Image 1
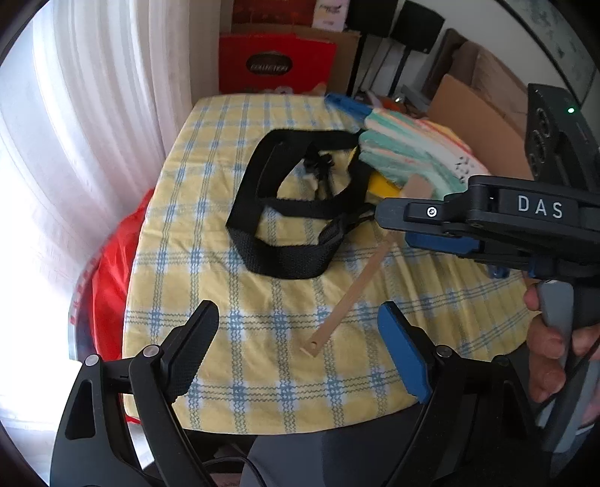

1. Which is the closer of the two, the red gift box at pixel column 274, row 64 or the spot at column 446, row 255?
spot at column 446, row 255
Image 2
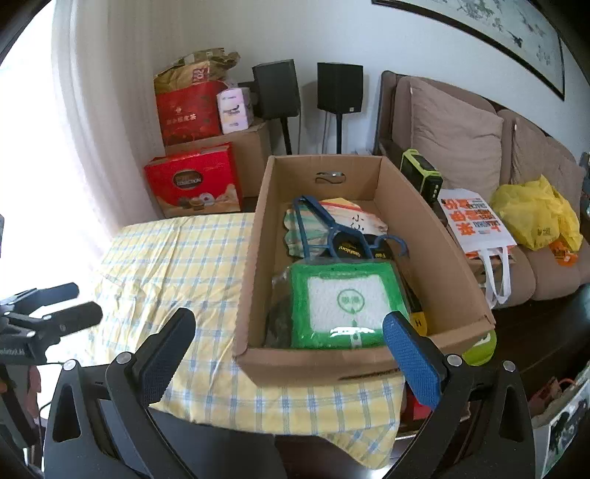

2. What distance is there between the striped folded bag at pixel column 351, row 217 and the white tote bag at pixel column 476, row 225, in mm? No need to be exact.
422
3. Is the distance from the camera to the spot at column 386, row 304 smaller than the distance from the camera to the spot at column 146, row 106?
yes
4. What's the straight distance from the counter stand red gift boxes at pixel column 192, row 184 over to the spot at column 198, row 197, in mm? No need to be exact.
54
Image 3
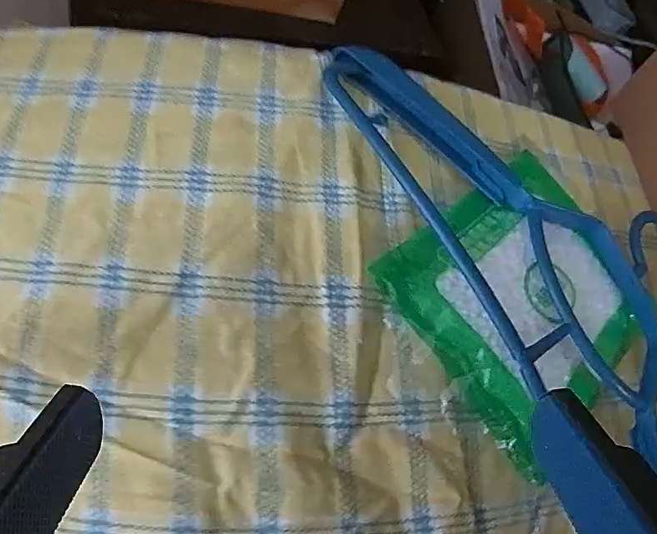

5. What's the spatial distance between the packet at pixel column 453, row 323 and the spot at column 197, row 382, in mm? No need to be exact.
103
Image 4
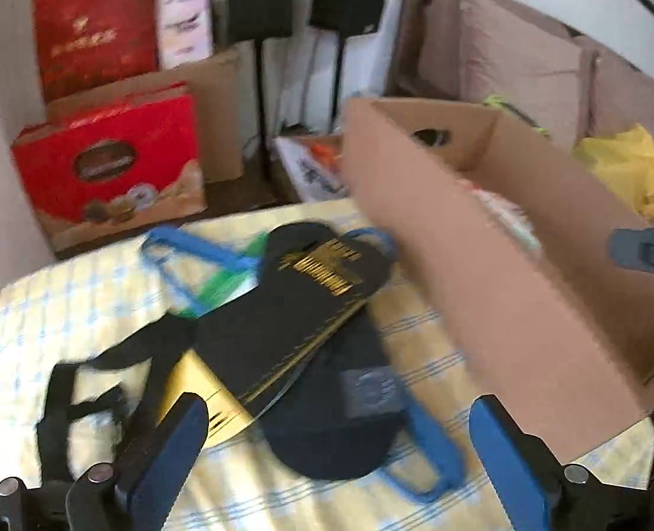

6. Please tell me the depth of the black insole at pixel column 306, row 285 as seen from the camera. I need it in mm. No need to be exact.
266
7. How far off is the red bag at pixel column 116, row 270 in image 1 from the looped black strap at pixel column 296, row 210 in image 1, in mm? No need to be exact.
246
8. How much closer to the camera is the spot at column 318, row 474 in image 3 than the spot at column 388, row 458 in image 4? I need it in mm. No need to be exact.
35
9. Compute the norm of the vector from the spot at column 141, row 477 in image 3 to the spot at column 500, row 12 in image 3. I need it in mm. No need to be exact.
669
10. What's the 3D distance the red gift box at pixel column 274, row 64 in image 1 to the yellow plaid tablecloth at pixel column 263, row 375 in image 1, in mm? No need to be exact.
625
